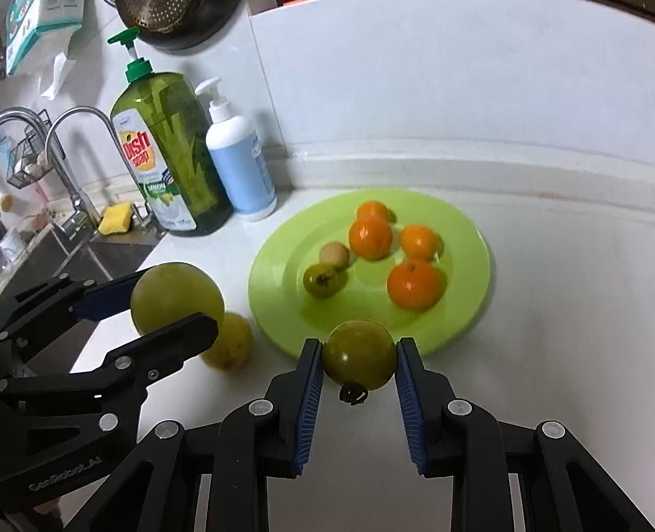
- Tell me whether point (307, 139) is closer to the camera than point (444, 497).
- no
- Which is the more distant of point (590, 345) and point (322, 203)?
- point (322, 203)
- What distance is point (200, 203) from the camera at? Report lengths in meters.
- roughly 0.381 m
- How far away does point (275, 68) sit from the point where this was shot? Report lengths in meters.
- roughly 0.333 m
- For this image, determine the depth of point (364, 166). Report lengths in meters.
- roughly 0.385 m
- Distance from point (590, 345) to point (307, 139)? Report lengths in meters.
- roughly 0.392 m
